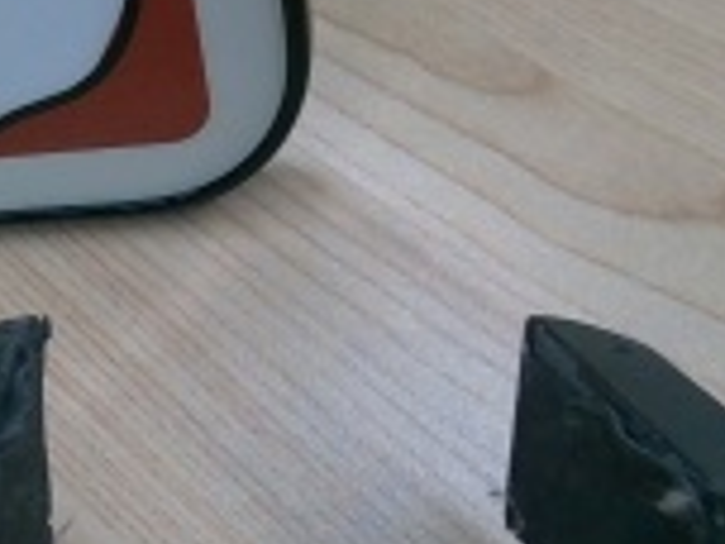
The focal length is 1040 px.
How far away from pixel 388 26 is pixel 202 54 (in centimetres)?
5.4

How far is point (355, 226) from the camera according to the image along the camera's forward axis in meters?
0.16

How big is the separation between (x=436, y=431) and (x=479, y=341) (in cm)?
1.5

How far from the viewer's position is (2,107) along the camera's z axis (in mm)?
131

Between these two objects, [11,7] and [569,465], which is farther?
[11,7]

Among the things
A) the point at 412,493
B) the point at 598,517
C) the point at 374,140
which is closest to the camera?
the point at 598,517

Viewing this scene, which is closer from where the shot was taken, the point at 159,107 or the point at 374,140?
the point at 159,107

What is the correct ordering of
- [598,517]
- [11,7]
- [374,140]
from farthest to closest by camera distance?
[374,140] → [11,7] → [598,517]

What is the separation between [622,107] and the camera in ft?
0.54

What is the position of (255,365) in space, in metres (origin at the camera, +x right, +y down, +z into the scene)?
(-0.016, 0.014, 0.149)

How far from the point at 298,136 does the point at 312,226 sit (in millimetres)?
16

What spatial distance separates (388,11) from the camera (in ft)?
0.57

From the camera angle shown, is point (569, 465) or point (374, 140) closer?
point (569, 465)

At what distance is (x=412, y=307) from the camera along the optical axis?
15.2 centimetres

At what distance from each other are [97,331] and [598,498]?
88 millimetres

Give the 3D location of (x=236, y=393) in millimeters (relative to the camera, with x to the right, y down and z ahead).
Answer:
(-18, 18, 147)

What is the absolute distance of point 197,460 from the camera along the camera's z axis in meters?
0.14

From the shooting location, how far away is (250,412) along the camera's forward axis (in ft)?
0.48

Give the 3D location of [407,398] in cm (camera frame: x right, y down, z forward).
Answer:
(0.6, 1.8, 14.7)

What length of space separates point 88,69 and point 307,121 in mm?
46

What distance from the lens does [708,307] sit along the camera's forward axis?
152mm

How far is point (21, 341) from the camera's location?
0.09m
